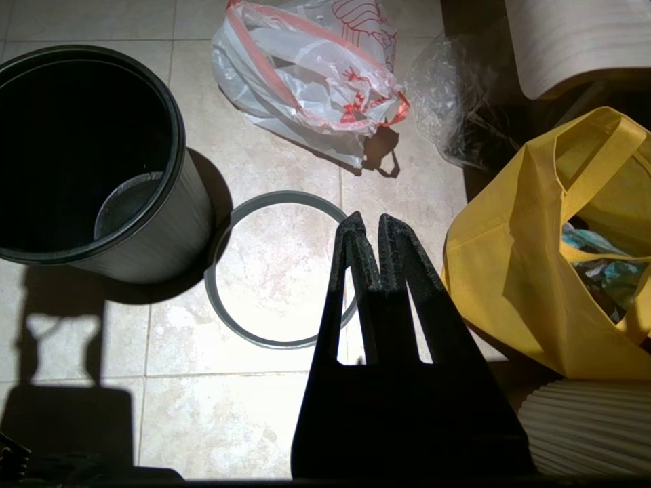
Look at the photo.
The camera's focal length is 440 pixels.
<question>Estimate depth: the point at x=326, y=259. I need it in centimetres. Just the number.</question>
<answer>70.9</answer>
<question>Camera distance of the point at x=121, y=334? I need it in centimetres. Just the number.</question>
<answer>67.0</answer>
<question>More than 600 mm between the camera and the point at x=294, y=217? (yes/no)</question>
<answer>yes</answer>
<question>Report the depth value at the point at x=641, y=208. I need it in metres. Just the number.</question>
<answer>0.417</answer>
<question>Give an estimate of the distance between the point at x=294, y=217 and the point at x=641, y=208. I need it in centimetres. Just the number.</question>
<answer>47.6</answer>
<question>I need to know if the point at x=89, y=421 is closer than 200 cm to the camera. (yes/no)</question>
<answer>yes</answer>
